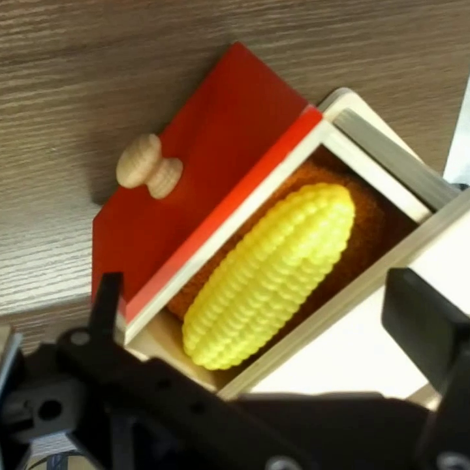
Edge to edge, how wide is the yellow corn at (x=278, y=263)? (Unit: mm)
33
Roughly how long would you say the yellow corn at (x=278, y=263) is? (Unit: mm)
91
I need the actual distance from the round wooden knob at (x=145, y=168) to the yellow corn at (x=278, y=263), not the on-screen one. (Unit: mm)
63
